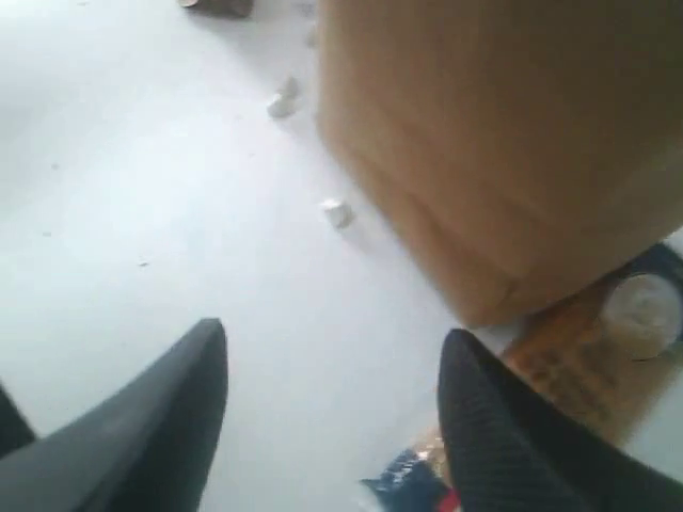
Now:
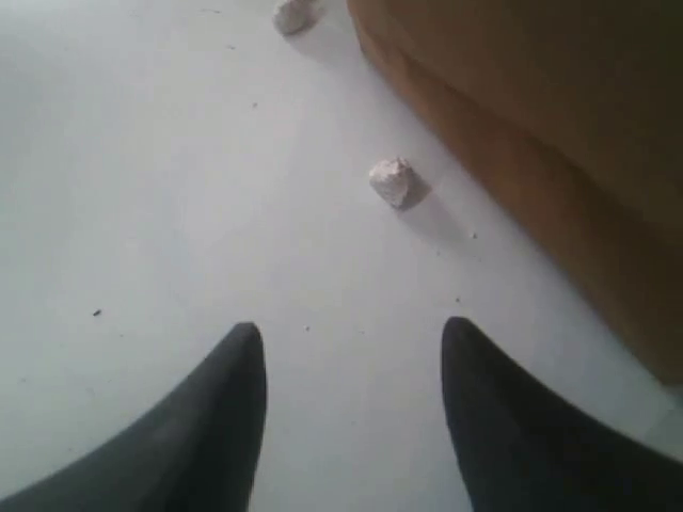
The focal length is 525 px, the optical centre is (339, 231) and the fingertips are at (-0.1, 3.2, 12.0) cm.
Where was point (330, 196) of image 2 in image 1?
[298, 217]
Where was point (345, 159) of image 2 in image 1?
[307, 196]
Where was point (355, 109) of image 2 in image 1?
[315, 167]
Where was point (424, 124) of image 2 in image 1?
[354, 182]
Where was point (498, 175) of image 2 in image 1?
[393, 211]
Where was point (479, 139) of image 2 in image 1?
[384, 191]
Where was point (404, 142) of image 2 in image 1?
[342, 190]
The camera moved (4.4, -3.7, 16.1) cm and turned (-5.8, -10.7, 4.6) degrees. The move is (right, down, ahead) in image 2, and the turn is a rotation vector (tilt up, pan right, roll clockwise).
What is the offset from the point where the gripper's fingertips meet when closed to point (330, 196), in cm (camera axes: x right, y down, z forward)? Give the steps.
Same point in image 1: (298, 217)
Lens distortion: small
Without the rotation = (298, 217) rotated by (5.8, 10.7, -4.6) degrees = (393, 163)
Shift in x = 393 − 330 = 63 px
Pixels from centre = 393 − 339 = 54 px
Depth = (focal length × move right − pixels from centre × move ahead) ÷ shift = (525 × 4.4 − 54 × 16.1) ÷ 63 = (2310 − 869.4) ÷ 63 = 1440.6 ÷ 63 = 22.9 cm
Right of the camera = (x − centre x) × depth ÷ focal length = (330 − 339) × 22.9 ÷ 525 = -0.4 cm
Down from the camera = (y − centre y) × depth ÷ focal length = (196 − 231) × 22.9 ÷ 525 = -1.5 cm
Offset = (right, down, depth) − fingertips = (-0.4, -1.5, 22.9) − (-0.1, 3.2, 12.0) = (-0.3, -4.7, 10.9) cm
If I closed now, would that point be between the fingertips? no
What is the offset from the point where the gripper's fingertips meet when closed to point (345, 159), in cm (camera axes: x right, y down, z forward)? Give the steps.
Same point in image 1: (307, 196)
Lens distortion: small
Without the rotation = (307, 196) rotated by (5.8, 10.7, -4.6) degrees = (401, 140)
Shift in x = 401 − 345 = 56 px
Pixels from centre = 401 − 339 = 62 px
Depth = (focal length × move right − pixels from centre × move ahead) ÷ shift = (525 × 4.4 − 62 × 16.1) ÷ 56 = (2310 − 998.2) ÷ 56 = 1311.8 ÷ 56 = 23.4 cm
Right of the camera = (x − centre x) × depth ÷ focal length = (345 − 339) × 23.4 ÷ 525 = 0.3 cm
Down from the camera = (y − centre y) × depth ÷ focal length = (159 − 231) × 23.4 ÷ 525 = -3.2 cm
Offset = (right, down, depth) − fingertips = (0.3, -3.2, 23.4) − (-0.1, 3.2, 12.0) = (0.4, -6.4, 11.4) cm
If I closed now, would that point be between the fingertips? no
